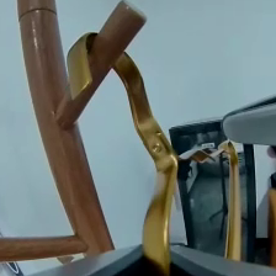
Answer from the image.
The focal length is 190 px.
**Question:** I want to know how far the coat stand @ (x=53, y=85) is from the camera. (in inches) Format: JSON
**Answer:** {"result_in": 5.2}

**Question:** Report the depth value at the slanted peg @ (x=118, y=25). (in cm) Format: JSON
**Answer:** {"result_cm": 10.3}

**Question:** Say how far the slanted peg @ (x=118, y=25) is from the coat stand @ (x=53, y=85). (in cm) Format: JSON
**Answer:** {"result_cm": 6.5}

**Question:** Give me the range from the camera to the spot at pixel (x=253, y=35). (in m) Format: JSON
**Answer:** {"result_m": 0.983}

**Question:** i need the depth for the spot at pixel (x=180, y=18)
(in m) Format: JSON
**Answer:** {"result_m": 1.160}

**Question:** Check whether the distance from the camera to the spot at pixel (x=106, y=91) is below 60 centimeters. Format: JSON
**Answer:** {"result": false}

